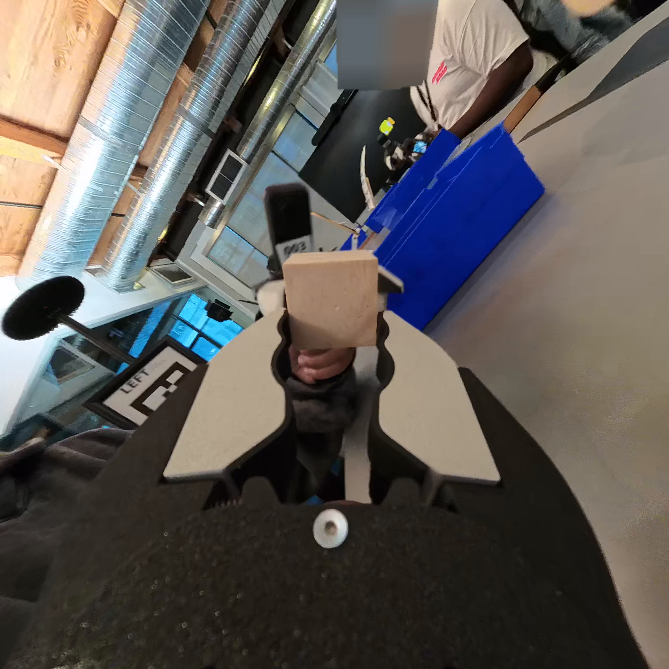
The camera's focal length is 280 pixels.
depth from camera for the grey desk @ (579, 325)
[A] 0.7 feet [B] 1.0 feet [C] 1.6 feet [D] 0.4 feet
[A] 0.7 feet
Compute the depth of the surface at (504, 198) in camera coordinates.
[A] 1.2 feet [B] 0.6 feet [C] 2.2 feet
[A] 1.2 feet
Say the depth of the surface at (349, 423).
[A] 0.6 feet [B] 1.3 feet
[B] 1.3 feet
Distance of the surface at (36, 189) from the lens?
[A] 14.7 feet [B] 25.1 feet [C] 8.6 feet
[C] 8.6 feet
